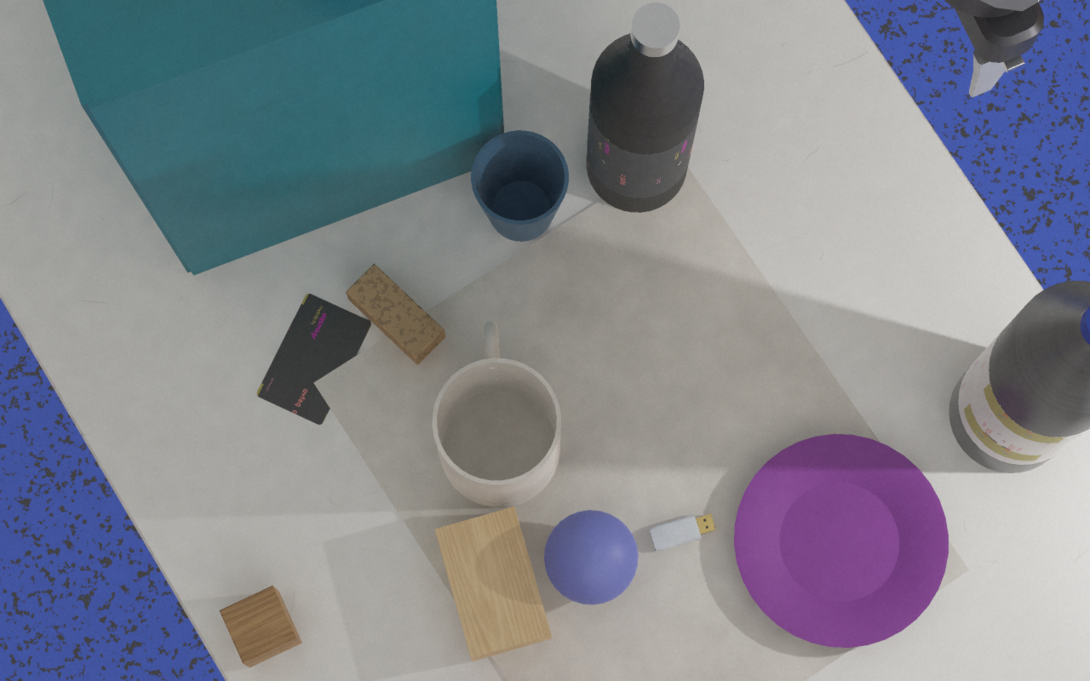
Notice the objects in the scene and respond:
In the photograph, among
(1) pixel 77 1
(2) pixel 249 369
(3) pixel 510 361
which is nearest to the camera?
(1) pixel 77 1

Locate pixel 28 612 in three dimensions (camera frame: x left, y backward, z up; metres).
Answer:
(0.542, -2.411, -0.285)

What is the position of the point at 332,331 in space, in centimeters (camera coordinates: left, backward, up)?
(15.7, -169.5, 0.7)

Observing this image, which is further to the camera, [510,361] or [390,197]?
[390,197]

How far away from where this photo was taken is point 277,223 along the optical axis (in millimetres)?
1661

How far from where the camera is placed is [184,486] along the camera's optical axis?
167.2 cm

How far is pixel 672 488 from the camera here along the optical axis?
5.479 ft

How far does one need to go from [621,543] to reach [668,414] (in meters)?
0.123

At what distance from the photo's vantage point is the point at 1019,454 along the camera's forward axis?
1596 mm

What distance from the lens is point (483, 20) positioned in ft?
4.671

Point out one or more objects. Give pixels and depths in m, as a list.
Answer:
- plate [841,540]: 1.658 m
- card [312,357]: 1.691 m

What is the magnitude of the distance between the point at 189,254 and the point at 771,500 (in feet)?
1.494

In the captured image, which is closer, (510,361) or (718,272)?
(510,361)

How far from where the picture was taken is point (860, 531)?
5.444 feet

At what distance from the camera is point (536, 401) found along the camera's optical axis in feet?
5.466

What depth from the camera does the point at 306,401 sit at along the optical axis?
5.526 ft

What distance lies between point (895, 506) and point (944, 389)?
97 mm

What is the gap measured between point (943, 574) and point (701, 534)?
0.175 m
